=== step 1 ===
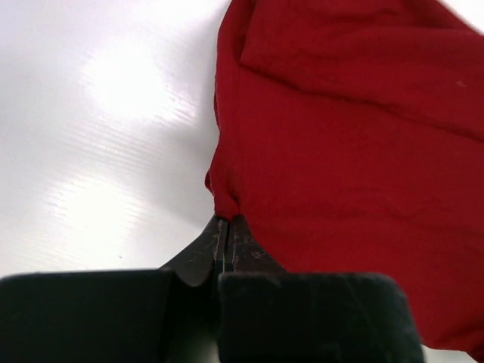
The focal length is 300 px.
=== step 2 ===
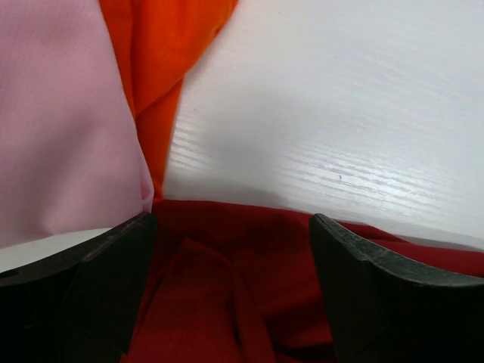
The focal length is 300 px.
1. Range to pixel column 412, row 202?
Approximately 6.9 inches.
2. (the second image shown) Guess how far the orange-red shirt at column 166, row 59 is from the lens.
Approximately 5.5 inches.
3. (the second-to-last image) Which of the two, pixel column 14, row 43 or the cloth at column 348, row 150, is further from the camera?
The cloth at column 348, row 150.
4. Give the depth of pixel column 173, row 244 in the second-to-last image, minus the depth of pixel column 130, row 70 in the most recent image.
5.3 inches.
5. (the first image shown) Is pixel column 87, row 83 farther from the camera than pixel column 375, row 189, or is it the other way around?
Pixel column 375, row 189.
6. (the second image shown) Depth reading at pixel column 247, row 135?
Approximately 6.5 inches.
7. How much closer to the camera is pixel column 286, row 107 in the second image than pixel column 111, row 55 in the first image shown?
2.7 inches.
